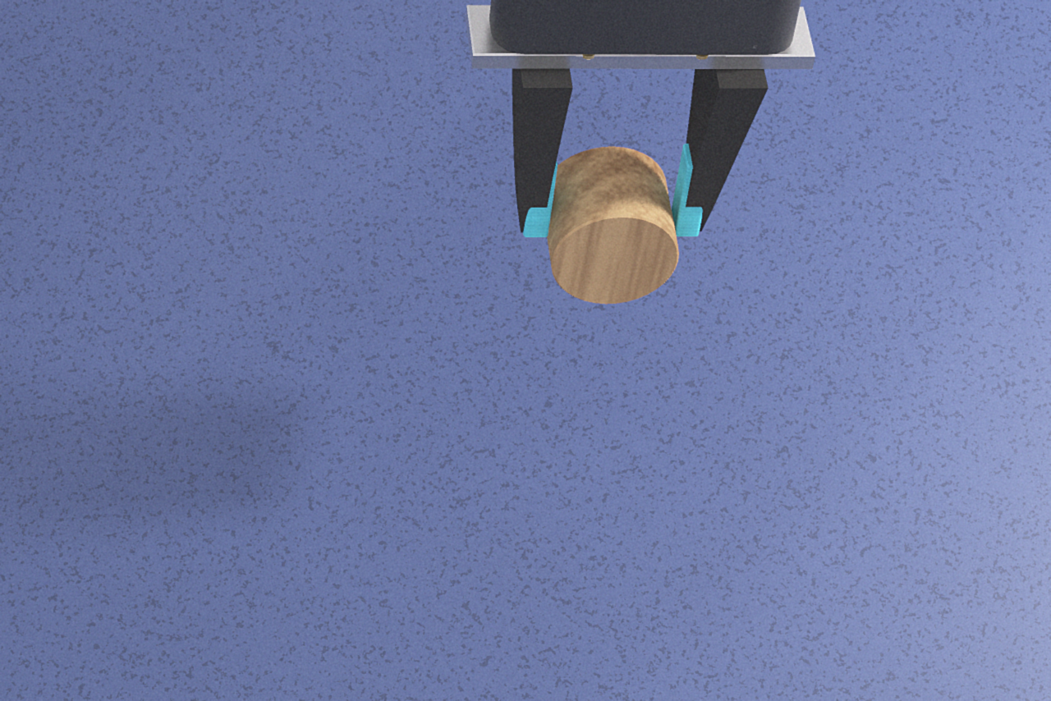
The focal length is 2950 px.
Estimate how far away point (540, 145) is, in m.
0.894
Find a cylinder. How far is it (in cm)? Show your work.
Pixel: (611, 226)
Opposite edges: (596, 148), (622, 302)
Apparent size = √((622 − 596)² + (302 − 148)²) = 156 px
True size ≈ 5.0 cm
Distance from the camera = focal length × true size ÷ apparent size = 2950 × 5.0 ÷ 156 = 94.6 cm
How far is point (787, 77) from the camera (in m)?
1.099
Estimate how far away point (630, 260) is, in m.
0.929
